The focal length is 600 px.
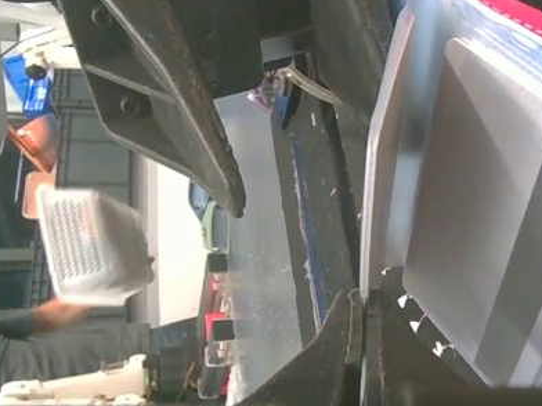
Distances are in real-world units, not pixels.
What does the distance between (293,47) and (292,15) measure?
13mm

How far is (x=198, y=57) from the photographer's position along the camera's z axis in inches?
8.25

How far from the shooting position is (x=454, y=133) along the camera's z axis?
0.136 metres

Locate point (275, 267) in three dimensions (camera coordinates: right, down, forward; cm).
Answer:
(0.6, 5.9, 55.9)

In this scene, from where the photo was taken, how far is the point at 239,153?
78.8 centimetres

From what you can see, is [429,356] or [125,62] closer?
[429,356]

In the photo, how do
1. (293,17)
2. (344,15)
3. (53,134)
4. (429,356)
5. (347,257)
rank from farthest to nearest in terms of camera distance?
1. (53,134)
2. (347,257)
3. (293,17)
4. (344,15)
5. (429,356)

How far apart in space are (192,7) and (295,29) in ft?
0.120

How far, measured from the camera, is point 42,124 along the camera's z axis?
272.1 cm

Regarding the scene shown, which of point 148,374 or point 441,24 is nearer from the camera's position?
point 441,24

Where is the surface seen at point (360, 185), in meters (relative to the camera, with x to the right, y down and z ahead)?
(0.051, -0.010, 0.334)

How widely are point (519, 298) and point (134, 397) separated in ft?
3.574

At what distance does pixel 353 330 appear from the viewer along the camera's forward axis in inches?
4.27

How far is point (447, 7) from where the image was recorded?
13.2 centimetres

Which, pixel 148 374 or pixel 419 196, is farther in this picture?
pixel 148 374

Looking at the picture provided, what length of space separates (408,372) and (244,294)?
0.680 m

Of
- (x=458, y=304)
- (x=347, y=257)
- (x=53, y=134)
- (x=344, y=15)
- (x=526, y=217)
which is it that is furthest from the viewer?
(x=53, y=134)

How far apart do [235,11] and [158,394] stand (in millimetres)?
1029

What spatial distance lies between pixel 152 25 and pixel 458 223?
0.094 meters

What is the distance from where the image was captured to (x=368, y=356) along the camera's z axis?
9.6cm

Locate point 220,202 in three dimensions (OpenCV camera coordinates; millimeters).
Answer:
(-13, 0, 174)

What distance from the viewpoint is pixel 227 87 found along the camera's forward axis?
8.59 inches

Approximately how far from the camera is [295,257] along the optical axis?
0.473 meters
